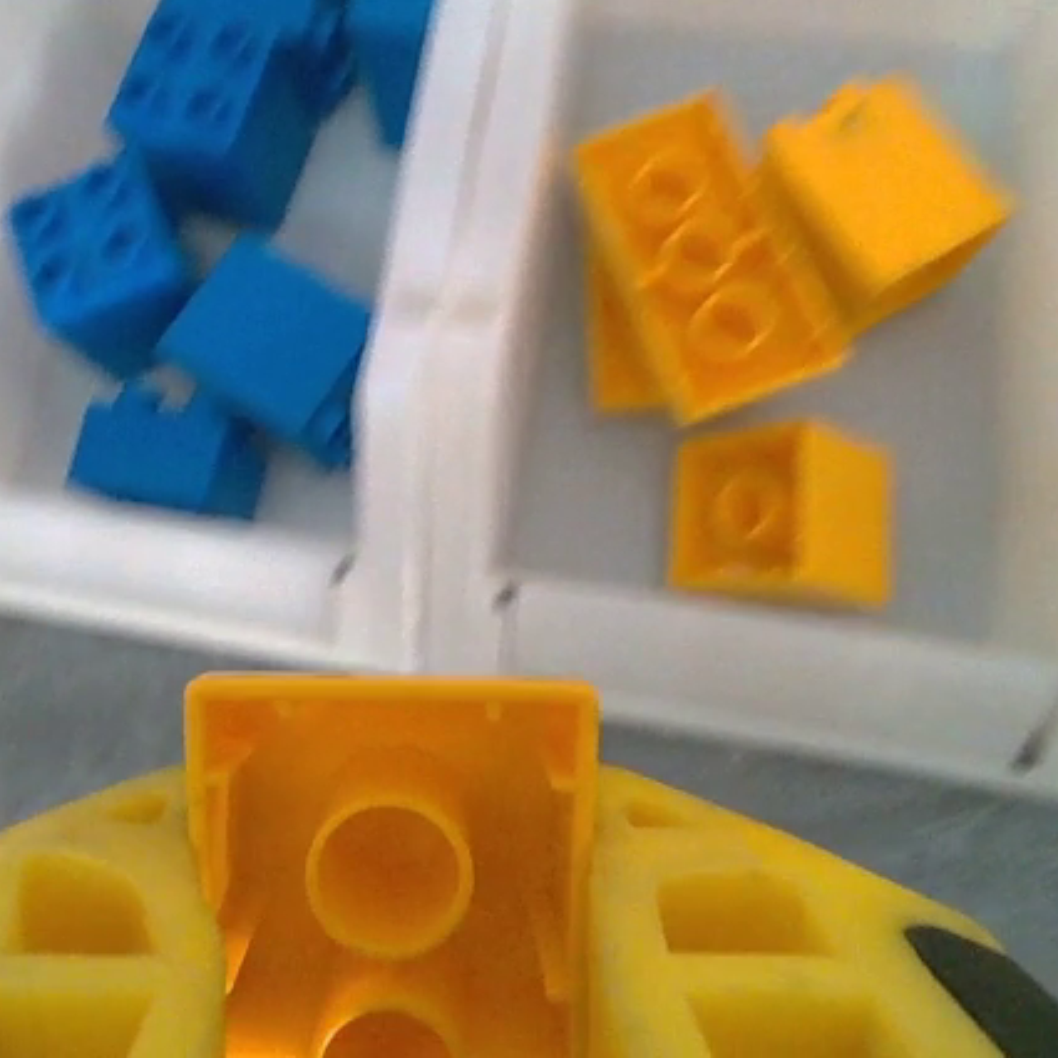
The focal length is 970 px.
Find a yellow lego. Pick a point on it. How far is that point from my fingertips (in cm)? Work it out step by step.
Where the fingertips would meet: at (419, 819), depth ≈ 9.3 cm
Yellow lego: at (783, 505), depth ≈ 18.4 cm
Forward = object depth - fingertip depth = 18.4 - 9.3 = 9.1 cm
Right of the fingertips ≈ 7.0 cm
Down from the fingertips ≈ -2.5 cm
Straight-line distance = sqrt(forward^2 + right^2 + down^2) = sqrt(9.1^2 + 7.0^2 + (-2.5)^2) = 11.7 cm
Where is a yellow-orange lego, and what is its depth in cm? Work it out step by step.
Location: (391, 833)
Edges: (199, 866), (584, 866)
Apparent size = 584 - 199 = 385 px
Real size ≈ 2.8 cm
Depth = focal length * real size / apparent size = 970 * 2.8 / 385 = 7.1 cm
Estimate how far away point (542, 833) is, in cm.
7.6
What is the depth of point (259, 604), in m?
0.182
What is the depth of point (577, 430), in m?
0.220
